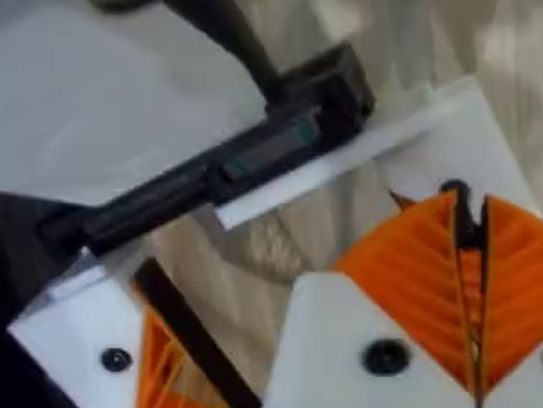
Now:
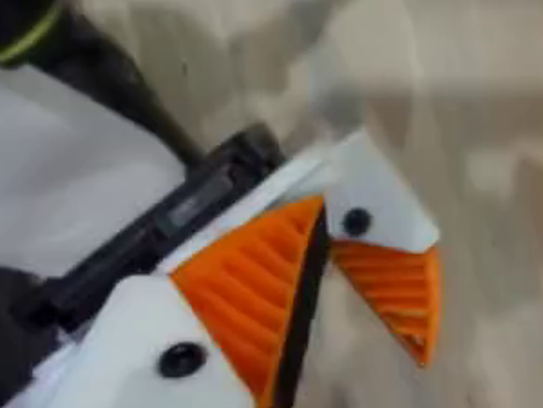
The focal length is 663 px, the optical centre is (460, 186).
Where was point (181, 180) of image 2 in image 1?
[260, 117]
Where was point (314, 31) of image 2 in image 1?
out of view
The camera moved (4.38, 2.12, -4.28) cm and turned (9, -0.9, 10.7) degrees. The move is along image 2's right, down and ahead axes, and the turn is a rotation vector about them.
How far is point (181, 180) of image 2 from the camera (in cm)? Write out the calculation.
Match in image 1: (260, 117)
Lens distortion: small
Corrected for the turn = (260, 117) rotated by (-9, 0.9, -10.7) degrees = (272, 258)
Disparity in x = 272 − 181 = 91 px
Pixels from centre = 272 − 460 = -188 px
Depth = (focal length × move right − pixels from centre × move ahead) / disparity = (663 × 4.38 − (-188) × (-4.28)) / 91 = (2903.94 − 804.64) / 91 = 2099.3 / 91 = 23.1 cm
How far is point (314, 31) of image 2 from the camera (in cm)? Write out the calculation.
Match in image 1: out of view, so can't triangulate
Estimated depth ≈ 41.3 cm
